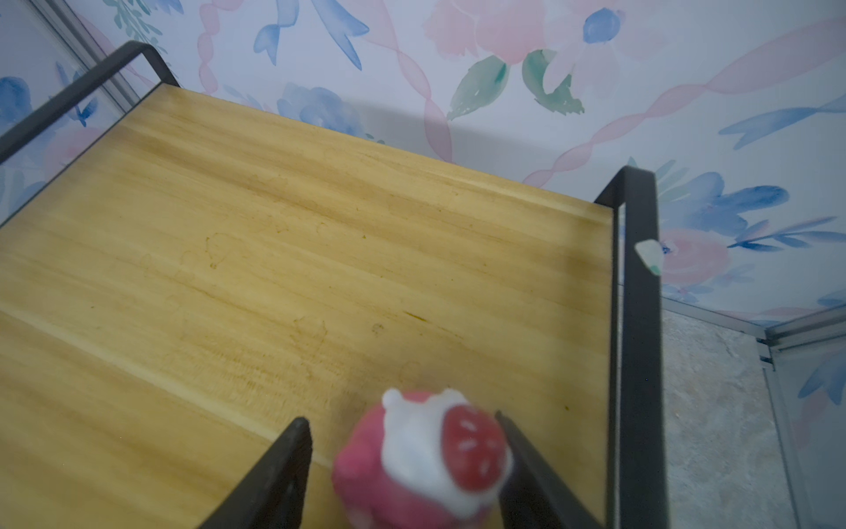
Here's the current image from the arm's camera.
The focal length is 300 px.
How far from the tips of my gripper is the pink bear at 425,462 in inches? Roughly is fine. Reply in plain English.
1 inch in a straight line.
